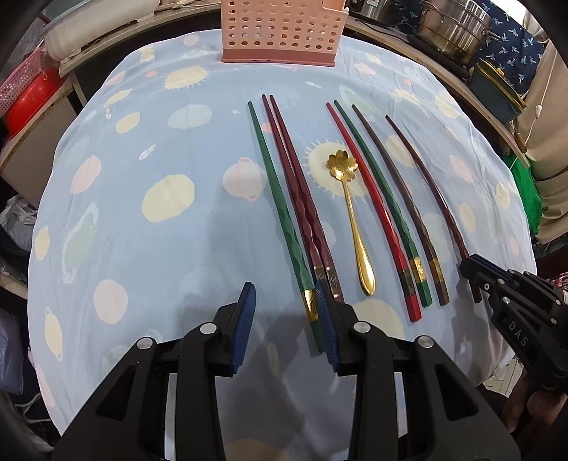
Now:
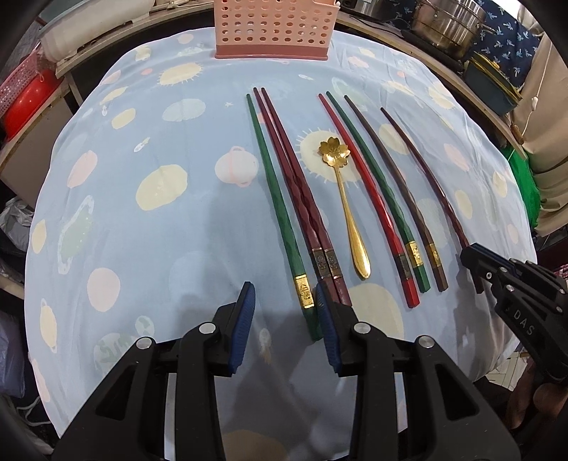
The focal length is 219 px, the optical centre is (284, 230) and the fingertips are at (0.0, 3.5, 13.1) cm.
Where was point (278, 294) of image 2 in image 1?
[285, 308]
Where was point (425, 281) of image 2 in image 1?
[428, 296]
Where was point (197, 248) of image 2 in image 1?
[205, 264]
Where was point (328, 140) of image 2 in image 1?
[336, 153]
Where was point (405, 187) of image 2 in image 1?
[411, 202]
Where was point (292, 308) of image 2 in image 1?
[299, 322]
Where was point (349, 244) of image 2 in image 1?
[356, 261]
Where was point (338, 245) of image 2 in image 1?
[345, 263]
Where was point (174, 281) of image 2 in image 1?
[183, 297]
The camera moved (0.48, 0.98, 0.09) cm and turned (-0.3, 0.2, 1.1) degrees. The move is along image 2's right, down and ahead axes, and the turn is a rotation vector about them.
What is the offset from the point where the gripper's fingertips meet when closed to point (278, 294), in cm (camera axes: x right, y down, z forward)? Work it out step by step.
In image 1: (285, 308)
Lens distortion: too large to triangulate
Depth by eye ≈ 12.6 cm
Right of the camera = (x - centre x) * depth / focal length = (278 - 284) * 12.6 / 219 = -0.3 cm
Down from the camera = (y - centre y) * depth / focal length = (294 - 230) * 12.6 / 219 = 3.7 cm
Offset = (right, down, depth) - fingertips = (-0.3, 3.7, 12.6) - (0.0, 3.5, 13.1) = (-0.3, 0.2, -0.5) cm
Is that point where the fingertips would close? yes
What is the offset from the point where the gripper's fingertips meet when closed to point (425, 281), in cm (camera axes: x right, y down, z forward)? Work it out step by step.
In image 1: (428, 296)
Lens distortion: too large to triangulate
Depth by eye ≈ 13.6 cm
Right of the camera ≈ 10.6 cm
Down from the camera ≈ 3.8 cm
Offset = (right, down, depth) - fingertips = (10.6, 3.8, 13.6) - (0.0, 3.5, 13.1) = (10.6, 0.3, 0.5) cm
Is that point where the fingertips would close? no
